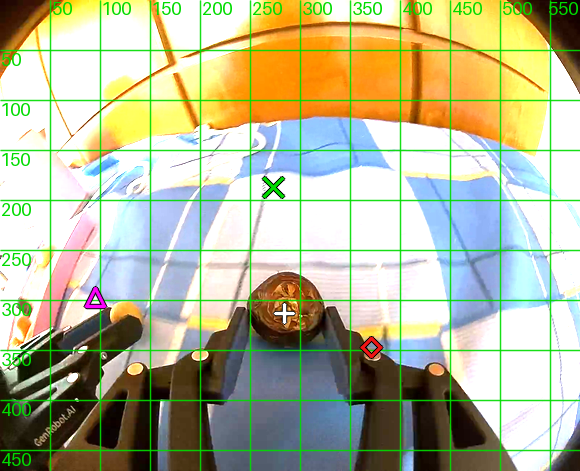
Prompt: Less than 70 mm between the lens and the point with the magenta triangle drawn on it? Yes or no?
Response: no

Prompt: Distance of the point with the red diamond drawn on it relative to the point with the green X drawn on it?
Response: 157 mm

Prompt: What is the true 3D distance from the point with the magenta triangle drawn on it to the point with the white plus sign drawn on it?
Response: 200 mm

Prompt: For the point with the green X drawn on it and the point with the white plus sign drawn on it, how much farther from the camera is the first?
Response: 97 mm

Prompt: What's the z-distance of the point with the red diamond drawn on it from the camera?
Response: 107 mm

